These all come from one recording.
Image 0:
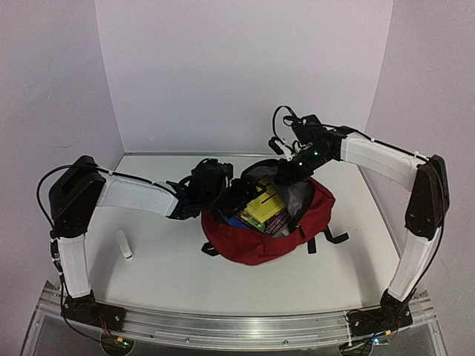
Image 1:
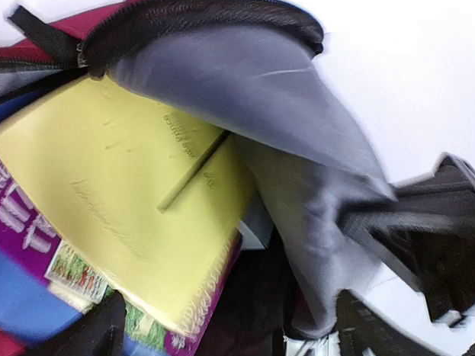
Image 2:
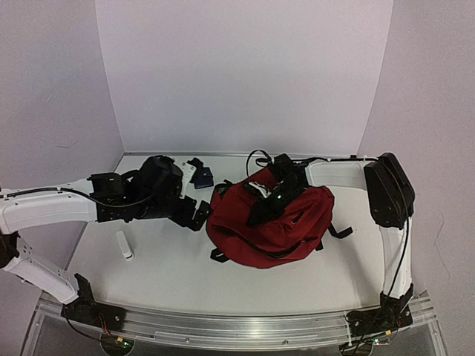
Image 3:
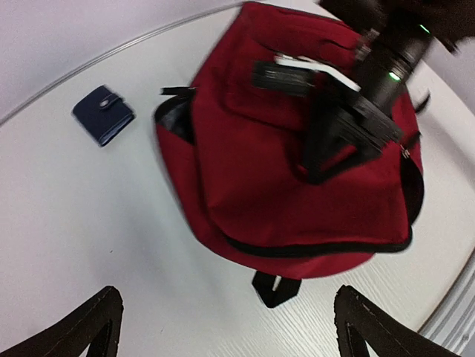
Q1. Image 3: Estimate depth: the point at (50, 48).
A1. Roughly 38.3 cm.

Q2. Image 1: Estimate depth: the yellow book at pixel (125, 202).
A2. It's 13.6 cm away.

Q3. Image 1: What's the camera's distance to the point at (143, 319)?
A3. I'd estimate 14.8 cm.

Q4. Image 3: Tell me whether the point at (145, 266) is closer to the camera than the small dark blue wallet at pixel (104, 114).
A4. yes

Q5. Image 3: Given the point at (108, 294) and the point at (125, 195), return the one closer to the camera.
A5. The point at (108, 294) is nearer the lens.

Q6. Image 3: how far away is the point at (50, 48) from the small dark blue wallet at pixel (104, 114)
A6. They're about 23.6 cm apart.

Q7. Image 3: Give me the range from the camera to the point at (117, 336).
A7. Roughly 8.4 cm from the viewpoint.

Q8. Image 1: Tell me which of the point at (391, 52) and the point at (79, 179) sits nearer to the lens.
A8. I'd say the point at (79, 179).

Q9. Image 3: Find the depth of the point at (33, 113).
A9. Approximately 39.5 cm.

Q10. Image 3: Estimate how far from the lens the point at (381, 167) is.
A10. The camera is 29.0 cm from the point at (381, 167).

